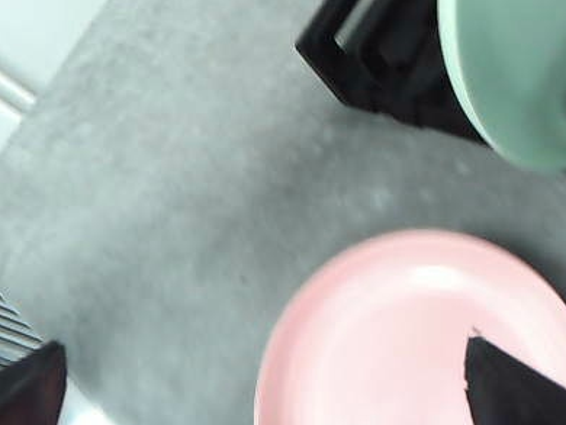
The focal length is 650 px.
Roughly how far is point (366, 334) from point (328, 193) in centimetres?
12.8

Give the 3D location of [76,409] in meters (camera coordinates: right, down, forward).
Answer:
(-0.177, 0.169, 0.560)

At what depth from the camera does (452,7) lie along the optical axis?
0.297 m

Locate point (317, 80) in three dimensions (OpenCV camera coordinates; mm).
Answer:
(30, -118, 580)

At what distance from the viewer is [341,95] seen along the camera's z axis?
20.77 inches

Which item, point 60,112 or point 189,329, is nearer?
point 189,329

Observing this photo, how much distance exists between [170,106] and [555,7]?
424 mm

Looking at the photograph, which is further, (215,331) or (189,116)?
(189,116)

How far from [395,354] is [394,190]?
126 millimetres

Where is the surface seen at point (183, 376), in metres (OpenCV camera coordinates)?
(-0.078, 0.128, 0.511)

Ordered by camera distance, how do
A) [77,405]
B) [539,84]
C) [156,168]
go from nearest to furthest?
[539,84] < [77,405] < [156,168]

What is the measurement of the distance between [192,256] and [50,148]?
1.052ft

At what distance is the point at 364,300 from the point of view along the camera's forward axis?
1.432ft

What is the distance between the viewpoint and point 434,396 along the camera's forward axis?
1.277 ft

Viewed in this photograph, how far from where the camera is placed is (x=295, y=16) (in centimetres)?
63.9

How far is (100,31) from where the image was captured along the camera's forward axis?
2.802 feet

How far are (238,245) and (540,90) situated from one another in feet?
0.883

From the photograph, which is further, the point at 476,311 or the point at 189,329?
the point at 189,329

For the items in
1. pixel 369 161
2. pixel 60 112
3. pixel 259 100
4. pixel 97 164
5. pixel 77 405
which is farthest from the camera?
pixel 60 112

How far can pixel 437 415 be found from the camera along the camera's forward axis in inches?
15.09

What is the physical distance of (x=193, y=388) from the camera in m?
0.501

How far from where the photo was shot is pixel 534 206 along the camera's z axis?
418 mm

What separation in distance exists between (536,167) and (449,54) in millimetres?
90
